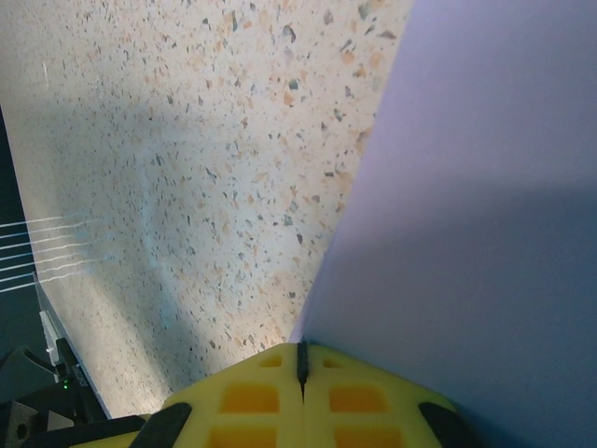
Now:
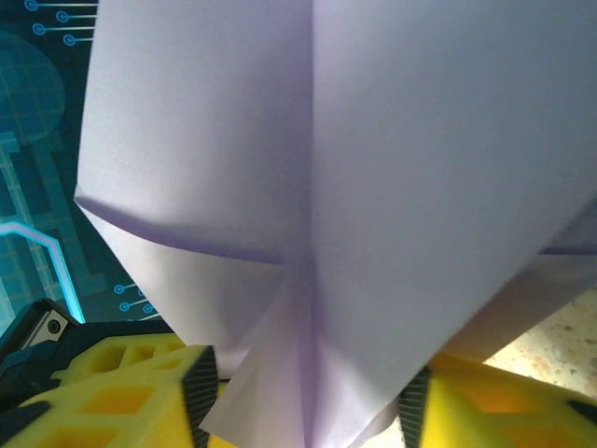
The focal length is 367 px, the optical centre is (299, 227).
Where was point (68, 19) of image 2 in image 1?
out of view
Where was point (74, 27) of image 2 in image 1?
out of view
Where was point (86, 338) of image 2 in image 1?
moved
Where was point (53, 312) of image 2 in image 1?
moved
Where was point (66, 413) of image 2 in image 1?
on the gripper
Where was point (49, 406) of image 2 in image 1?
on the gripper
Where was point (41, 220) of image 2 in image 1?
out of view
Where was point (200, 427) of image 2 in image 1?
on the gripper
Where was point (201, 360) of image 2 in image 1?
on the gripper
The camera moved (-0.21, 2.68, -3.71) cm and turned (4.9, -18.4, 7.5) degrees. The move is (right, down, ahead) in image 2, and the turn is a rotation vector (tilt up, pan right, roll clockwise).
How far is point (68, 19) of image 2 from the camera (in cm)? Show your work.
In image 1: out of view, so can't triangulate
Depth ≈ 61.2 cm
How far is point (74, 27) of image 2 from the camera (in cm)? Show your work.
In image 1: out of view, so can't triangulate
Depth ≈ 61.7 cm
